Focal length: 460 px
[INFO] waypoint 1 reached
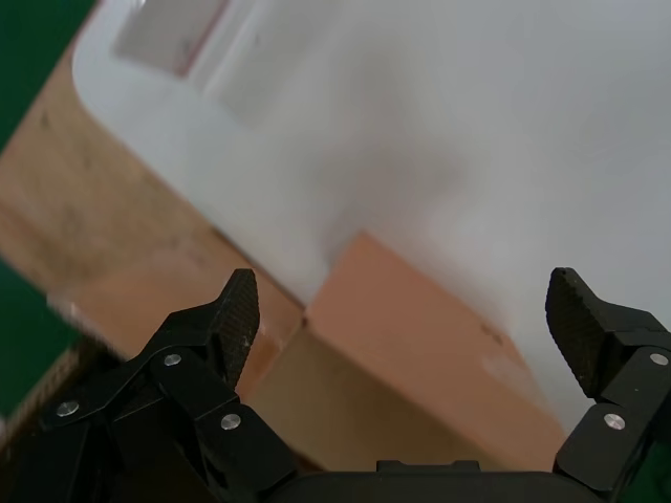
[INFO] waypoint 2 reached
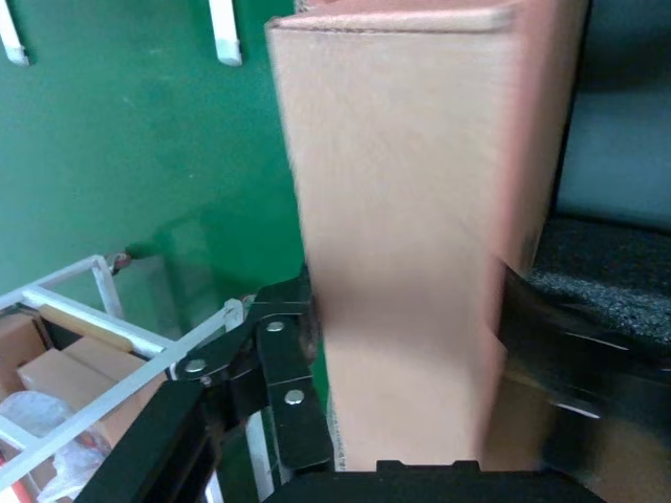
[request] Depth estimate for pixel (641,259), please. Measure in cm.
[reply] Around 29.4 centimeters.
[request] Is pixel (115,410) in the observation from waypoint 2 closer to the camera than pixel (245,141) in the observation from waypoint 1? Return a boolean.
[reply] False
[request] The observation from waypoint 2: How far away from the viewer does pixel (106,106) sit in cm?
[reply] Around 159.6 centimeters.
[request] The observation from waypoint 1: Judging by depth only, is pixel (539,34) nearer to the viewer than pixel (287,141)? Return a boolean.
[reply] True
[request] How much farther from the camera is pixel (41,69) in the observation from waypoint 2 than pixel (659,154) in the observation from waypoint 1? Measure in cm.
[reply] 127.3 centimeters.
